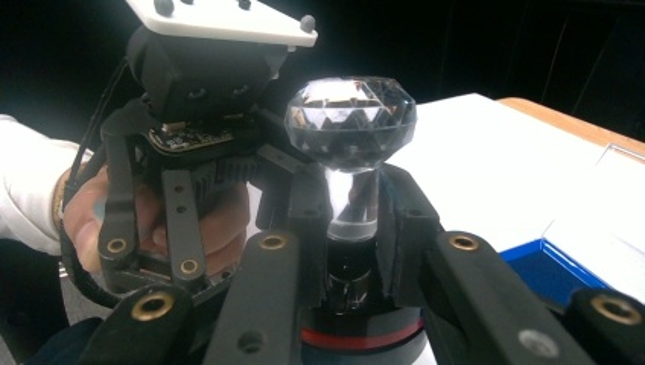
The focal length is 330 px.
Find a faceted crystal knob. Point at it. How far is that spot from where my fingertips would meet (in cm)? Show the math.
Where the fingertips would meet: pixel (348, 201), depth ≈ 11.2 cm
Faceted crystal knob: pixel (350, 119), depth ≈ 7.8 cm
Ahead = object depth − fingertip depth = 7.8 − 11.2 = -3.4 cm
Right of the fingertips ≈ -0.2 cm
Down from the fingertips ≈ -2.1 cm
Straight-line distance = √(ahead² + right² + down²) = √((-3.4)² + (-0.2)² + (-2.1)²) = 4.0 cm
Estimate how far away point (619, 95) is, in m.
1.19
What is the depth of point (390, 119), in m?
0.08
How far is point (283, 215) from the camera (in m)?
0.16
